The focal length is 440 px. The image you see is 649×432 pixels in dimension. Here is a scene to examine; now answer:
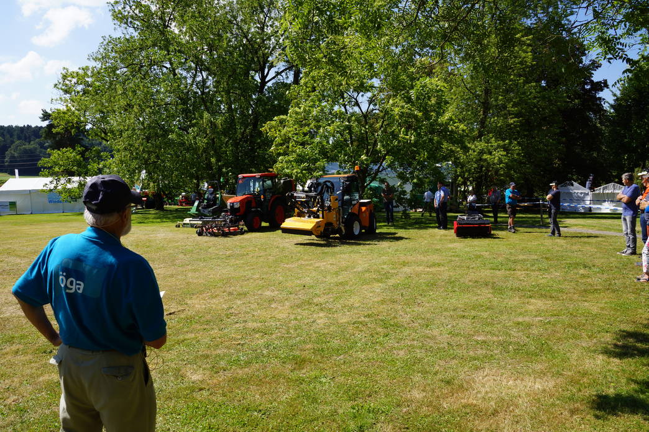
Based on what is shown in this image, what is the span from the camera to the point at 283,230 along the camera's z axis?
13.0 meters

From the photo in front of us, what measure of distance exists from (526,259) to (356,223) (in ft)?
18.6

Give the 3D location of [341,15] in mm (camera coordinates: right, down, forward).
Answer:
(307, -3607, 7930)

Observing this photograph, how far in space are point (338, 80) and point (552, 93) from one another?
53.3ft

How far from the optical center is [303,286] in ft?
26.0

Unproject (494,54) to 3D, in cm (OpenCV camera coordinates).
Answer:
(399, -380, 1037)

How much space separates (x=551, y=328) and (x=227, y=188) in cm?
2240

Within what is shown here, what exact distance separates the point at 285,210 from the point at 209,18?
13942 millimetres

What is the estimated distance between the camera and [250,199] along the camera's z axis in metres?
17.2

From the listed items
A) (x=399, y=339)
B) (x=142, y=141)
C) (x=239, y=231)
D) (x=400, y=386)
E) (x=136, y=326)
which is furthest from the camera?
(x=142, y=141)

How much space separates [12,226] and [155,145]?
7.88 metres

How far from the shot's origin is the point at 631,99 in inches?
1268

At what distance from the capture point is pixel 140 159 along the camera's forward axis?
2459 centimetres

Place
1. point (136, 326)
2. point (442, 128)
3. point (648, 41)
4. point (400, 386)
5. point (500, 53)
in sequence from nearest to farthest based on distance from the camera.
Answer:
point (136, 326) < point (400, 386) < point (648, 41) < point (500, 53) < point (442, 128)

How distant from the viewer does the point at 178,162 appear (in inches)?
968

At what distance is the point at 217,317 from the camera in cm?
621

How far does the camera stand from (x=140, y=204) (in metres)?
2.37

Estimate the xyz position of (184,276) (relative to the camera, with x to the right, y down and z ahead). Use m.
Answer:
(-2.84, 1.23, 8.99)

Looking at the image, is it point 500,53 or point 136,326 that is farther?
point 500,53

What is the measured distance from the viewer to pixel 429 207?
86.4ft

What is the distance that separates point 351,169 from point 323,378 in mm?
15791

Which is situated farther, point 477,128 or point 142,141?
point 477,128

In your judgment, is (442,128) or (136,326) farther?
(442,128)
